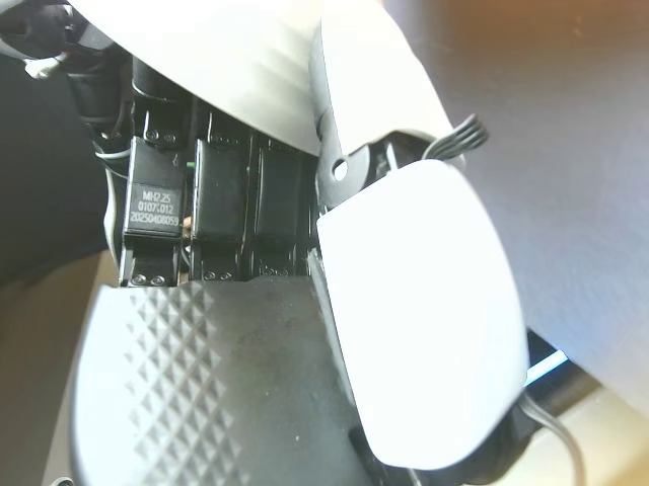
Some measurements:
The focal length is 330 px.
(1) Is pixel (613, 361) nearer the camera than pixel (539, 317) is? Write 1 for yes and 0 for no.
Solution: 1
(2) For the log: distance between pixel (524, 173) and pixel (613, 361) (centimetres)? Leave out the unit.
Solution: 18.6
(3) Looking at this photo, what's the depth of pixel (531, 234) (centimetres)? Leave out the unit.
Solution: 31.1
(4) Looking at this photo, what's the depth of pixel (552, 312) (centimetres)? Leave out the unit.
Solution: 32.1
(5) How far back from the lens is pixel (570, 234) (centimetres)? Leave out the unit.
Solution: 27.1
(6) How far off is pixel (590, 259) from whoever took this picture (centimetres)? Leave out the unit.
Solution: 26.1
